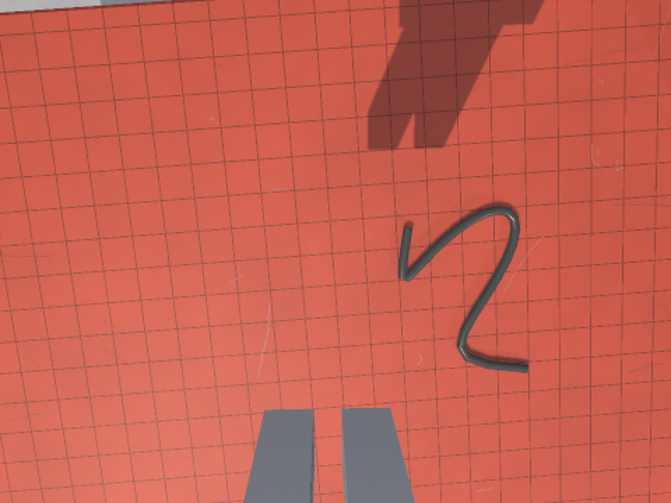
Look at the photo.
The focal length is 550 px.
What is the distance between the camera and the spot at x=125, y=414 in millimetres?
=> 298
The spot at x=418, y=498: more than 500 millimetres from the lens or not? (yes/no)
=> no
Does the spot at x=193, y=458 sit beyond the 100 millimetres mark from the camera? (yes/no)
=> yes
